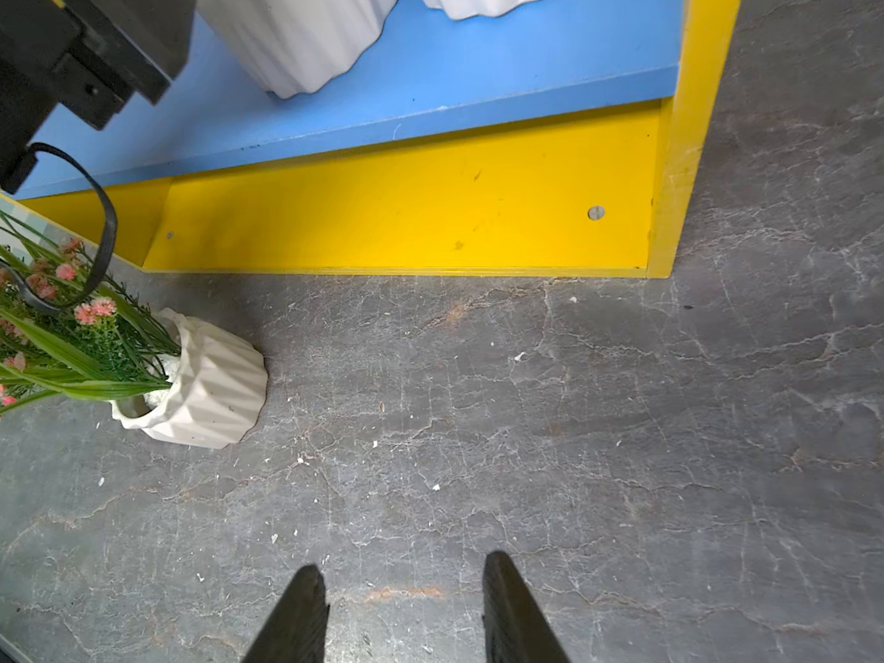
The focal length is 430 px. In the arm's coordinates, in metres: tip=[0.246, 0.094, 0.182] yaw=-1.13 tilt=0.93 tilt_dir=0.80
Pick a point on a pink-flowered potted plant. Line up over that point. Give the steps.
Pink-flowered potted plant: pixel (180, 377)
Spot straight below the gripper: (526, 566)
Offset right in the picture ≈ -0.210 m
Offset up in the picture ≈ 0.107 m
Picture right, in the arm's axes = (cos(yaw), sin(yaw)) = (cos(-1.13), sin(-1.13)) = (0.427, -0.904)
Picture up, in the arm's axes = (-sin(yaw), cos(yaw)) = (0.904, 0.427)
Move = offset right * picture right + offset up * picture up = -0.210 * (0.427, -0.904) + 0.107 * (0.904, 0.427) = (0.007, 0.236) m
New position = tip + move = (0.246, 0.094) + (0.007, 0.236) = (0.253, 0.330) m
Length of the move = sqrt(0.007^2 + 0.236^2) = 0.236 m
Lined up to begin with (within 0.02 m)? 0.236 >= 0.02, so no
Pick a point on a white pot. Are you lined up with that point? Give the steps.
White pot: pixel (205, 412)
Spot straight below the gripper: (526, 566)
Offset right in the picture ≈ -0.212 m
Offset up in the picture ≈ 0.091 m
Picture right, in the arm's axes = (cos(yaw), sin(yaw)) = (cos(-1.13), sin(-1.13)) = (0.427, -0.904)
Picture up, in the arm's axes = (-sin(yaw), cos(yaw)) = (0.904, 0.427)
Move = offset right * picture right + offset up * picture up = -0.212 * (0.427, -0.904) + 0.091 * (0.904, 0.427) = (-0.008, 0.231) m
New position = tip + move = (0.246, 0.094) + (-0.008, 0.231) = (0.238, 0.325) m
Length of the move = sqrt((-0.008)^2 + 0.231^2) = 0.231 m
Lined up (within 0.02 m)? 0.231 >= 0.02, so no
